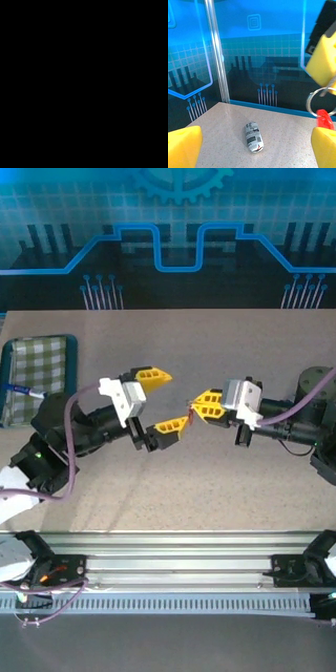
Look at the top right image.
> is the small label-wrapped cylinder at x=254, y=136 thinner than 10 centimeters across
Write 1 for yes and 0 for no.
1
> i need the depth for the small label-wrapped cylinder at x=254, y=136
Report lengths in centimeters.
54.5 centimeters
